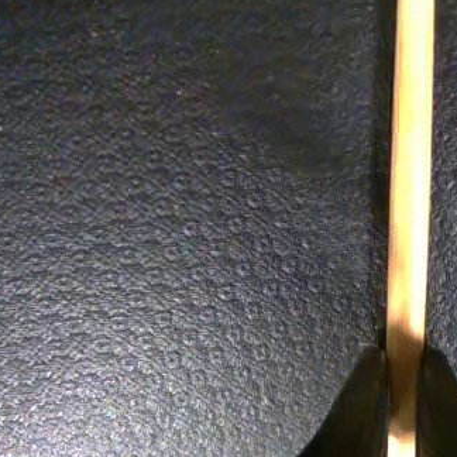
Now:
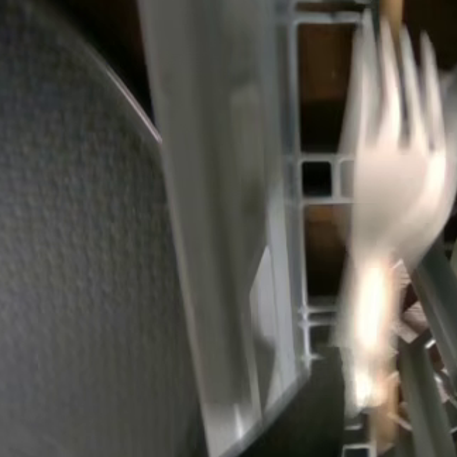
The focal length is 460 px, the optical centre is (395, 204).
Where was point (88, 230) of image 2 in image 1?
out of view
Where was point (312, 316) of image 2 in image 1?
out of view
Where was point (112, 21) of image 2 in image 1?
out of view
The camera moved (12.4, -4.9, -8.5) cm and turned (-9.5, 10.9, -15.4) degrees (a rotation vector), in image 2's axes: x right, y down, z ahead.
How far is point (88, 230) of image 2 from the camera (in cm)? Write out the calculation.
Match in image 1: out of view, so can't triangulate
Estimated depth ≈ 17.1 cm
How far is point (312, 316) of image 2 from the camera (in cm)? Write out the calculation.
Match in image 1: out of view, so can't triangulate
Estimated depth ≈ 18.1 cm
